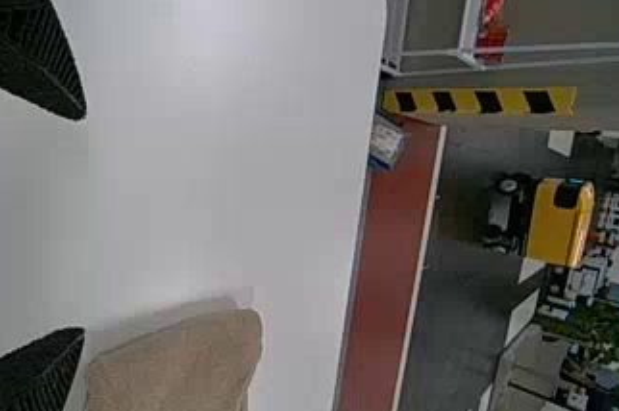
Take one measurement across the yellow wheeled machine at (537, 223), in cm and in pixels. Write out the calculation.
Real size ≈ 71.1 cm
Edges: (532, 256), (546, 179)
Size in the image = sqrt((546 - 532)^2 + (256 - 179)^2) = 78 px
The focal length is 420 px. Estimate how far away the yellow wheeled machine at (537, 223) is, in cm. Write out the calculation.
Distance = focal length * real size / size in the image = 420 * 71.1 / 78 = 382.8 cm
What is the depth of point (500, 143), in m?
3.813
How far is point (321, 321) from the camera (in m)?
0.535
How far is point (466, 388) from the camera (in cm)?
454.7
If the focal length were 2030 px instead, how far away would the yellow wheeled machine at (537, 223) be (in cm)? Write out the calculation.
Distance = focal length * real size / size in the image = 2030 * 71.1 / 78 = 1850.4 cm
